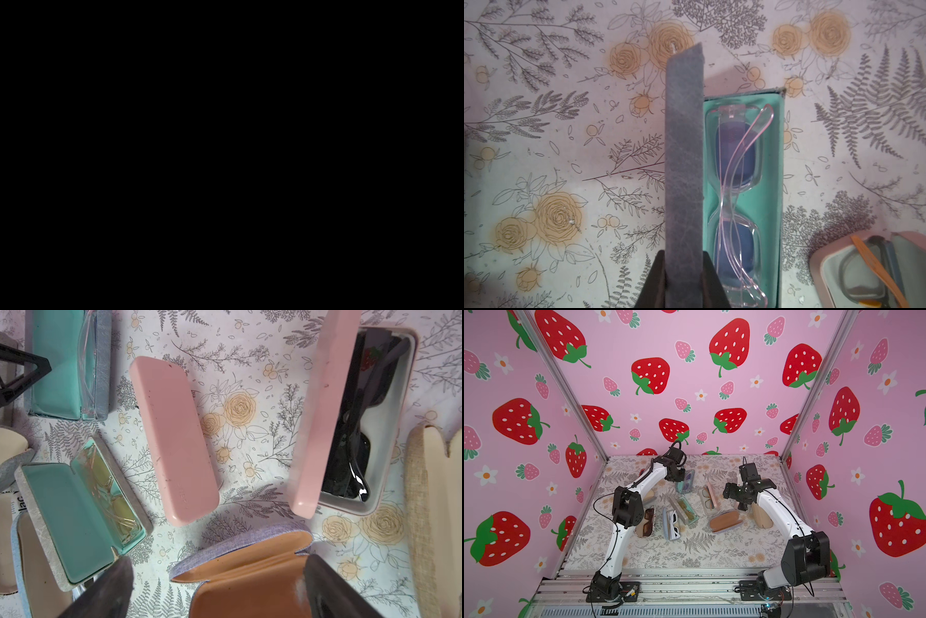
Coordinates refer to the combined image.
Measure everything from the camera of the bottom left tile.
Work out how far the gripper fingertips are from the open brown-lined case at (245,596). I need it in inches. 6.5 inches away.
